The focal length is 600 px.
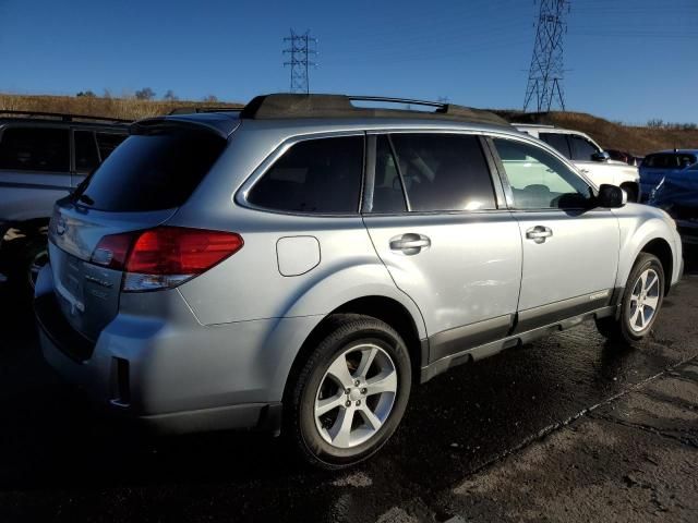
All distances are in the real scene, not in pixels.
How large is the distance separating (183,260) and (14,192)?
371 centimetres

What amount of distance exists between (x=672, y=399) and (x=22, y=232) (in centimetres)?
539

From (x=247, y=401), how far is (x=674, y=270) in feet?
13.7

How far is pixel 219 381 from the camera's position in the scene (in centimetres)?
254

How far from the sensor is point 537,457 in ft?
10.4

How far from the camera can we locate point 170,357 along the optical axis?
2.41 meters

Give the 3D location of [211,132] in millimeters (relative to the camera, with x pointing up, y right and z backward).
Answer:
(600, -641, -2787)

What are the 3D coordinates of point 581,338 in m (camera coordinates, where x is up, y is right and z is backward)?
(-0.67, 2.02, -5.22)

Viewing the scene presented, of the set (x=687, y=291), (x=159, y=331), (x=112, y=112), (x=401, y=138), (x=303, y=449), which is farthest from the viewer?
(x=112, y=112)

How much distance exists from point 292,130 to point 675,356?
368 centimetres

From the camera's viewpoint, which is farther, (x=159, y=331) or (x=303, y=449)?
(x=303, y=449)

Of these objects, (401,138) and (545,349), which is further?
(545,349)

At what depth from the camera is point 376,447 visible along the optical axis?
3.09 meters

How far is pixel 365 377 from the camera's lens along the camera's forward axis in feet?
10.1

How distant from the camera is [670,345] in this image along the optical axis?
16.4ft

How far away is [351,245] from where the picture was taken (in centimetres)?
284

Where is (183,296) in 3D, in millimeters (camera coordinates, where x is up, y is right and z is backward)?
(-142, -663, -2408)

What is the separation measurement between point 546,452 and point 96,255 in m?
2.47

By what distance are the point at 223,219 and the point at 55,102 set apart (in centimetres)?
5507

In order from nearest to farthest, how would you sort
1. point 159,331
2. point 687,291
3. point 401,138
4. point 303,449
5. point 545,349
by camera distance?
point 159,331 < point 303,449 < point 401,138 < point 545,349 < point 687,291

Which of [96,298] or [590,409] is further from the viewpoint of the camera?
[590,409]

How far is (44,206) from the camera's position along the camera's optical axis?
540cm

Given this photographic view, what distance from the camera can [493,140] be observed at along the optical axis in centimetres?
379
